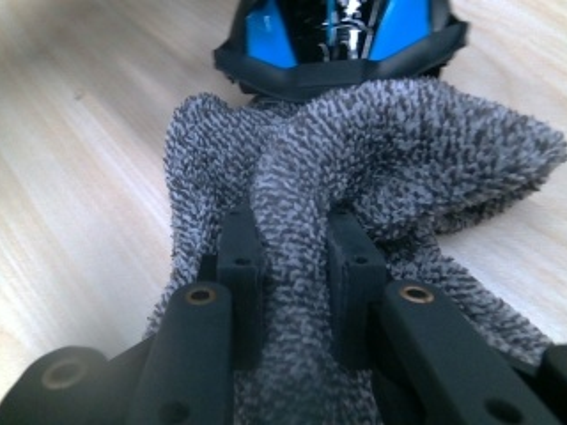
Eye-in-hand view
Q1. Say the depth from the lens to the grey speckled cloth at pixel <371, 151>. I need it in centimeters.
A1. Approx. 8.8 cm.

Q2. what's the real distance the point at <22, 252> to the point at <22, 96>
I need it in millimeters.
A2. Approx. 76 mm.

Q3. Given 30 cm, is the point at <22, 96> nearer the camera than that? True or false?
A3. True.

